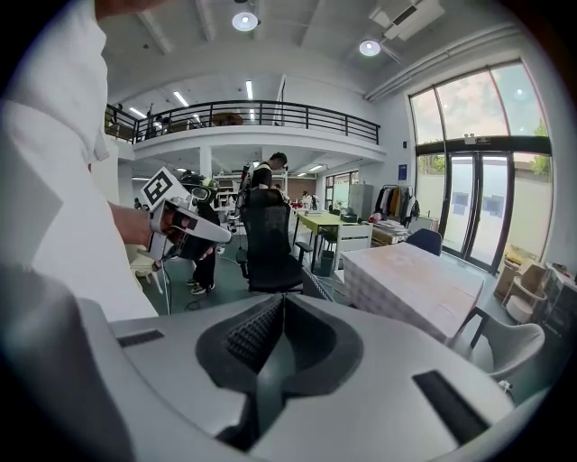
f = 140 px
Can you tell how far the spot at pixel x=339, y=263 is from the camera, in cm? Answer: 124.9 cm
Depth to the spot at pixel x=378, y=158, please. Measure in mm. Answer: 3665 mm
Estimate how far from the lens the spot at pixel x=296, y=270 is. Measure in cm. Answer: 119.6 cm
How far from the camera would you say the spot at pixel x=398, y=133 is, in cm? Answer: 293.8 cm
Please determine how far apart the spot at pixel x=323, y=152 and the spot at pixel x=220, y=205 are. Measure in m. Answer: 3.632 m
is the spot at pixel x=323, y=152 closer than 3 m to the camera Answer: no
